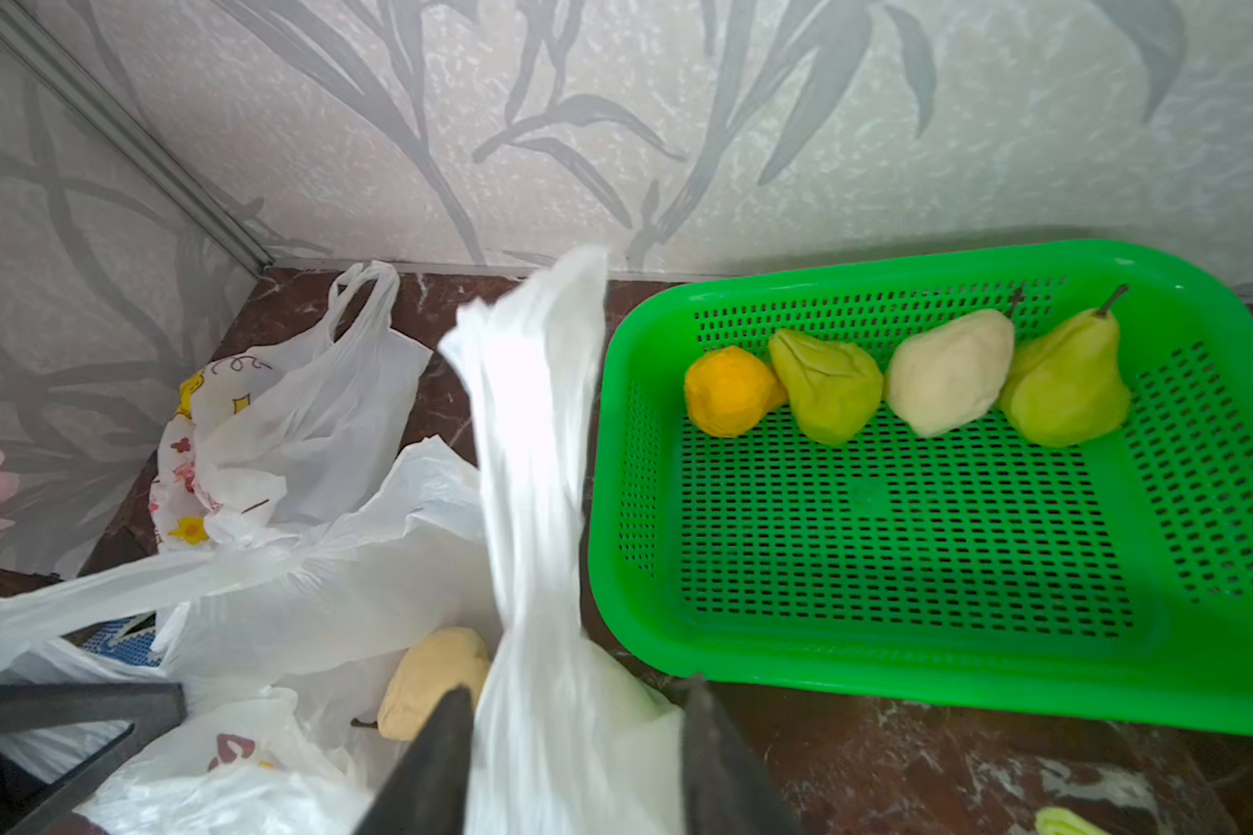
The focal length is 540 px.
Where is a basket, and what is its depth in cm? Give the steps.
Location: (1124, 577)
Edges: (964, 705), (1009, 248)
Apparent size = √((1009 − 964)² + (705 − 248)²) = 459 px
Physical size ≈ 27.5 cm
Distance from the camera = focal length × physical size ÷ apparent size = 540 × 27.5 ÷ 459 = 32.4 cm
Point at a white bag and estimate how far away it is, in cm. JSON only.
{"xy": [294, 408], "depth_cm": 57.2}
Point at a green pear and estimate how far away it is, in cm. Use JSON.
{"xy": [1065, 397], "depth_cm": 35.0}
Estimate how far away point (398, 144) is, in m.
0.561
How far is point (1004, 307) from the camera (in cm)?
37.8
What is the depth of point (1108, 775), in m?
0.308
